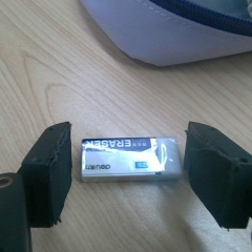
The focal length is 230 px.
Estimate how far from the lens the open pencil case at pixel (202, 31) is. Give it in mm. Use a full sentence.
In this image, the depth of the open pencil case at pixel (202, 31) is roughly 108 millimetres.
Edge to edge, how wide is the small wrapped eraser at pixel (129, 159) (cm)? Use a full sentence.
To fit around the small wrapped eraser at pixel (129, 159), the fingers should spread 1.8 centimetres.
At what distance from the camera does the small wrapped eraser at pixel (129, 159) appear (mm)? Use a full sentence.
The small wrapped eraser at pixel (129, 159) appears at a camera distance of 98 millimetres.
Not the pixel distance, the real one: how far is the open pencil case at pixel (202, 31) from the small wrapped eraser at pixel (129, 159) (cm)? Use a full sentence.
The vector from the open pencil case at pixel (202, 31) to the small wrapped eraser at pixel (129, 159) has a length of 6.9 centimetres.
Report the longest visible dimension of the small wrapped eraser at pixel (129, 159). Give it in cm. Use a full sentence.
The actual length of the small wrapped eraser at pixel (129, 159) is close to 4.2 centimetres.
